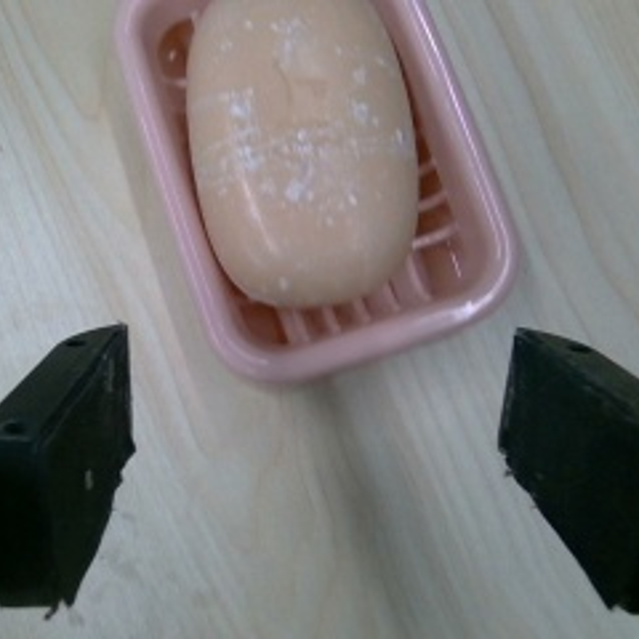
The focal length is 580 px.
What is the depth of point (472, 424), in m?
0.18
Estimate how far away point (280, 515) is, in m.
0.17
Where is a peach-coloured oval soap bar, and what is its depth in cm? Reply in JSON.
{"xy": [296, 105], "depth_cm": 14.4}
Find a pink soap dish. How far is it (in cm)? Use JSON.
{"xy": [278, 344], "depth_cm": 15.4}
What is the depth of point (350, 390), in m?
0.18
